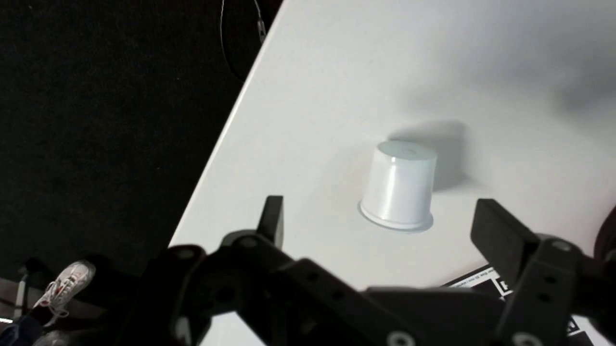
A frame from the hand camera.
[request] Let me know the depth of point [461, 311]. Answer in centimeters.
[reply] 8.9cm.
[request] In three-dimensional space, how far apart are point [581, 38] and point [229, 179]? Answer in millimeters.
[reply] 232mm.
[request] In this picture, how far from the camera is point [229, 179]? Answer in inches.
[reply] 9.9in.
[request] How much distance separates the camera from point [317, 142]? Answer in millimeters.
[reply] 237mm.
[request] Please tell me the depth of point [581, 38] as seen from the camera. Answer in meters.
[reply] 0.201m.
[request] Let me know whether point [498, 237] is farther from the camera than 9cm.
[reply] Yes.
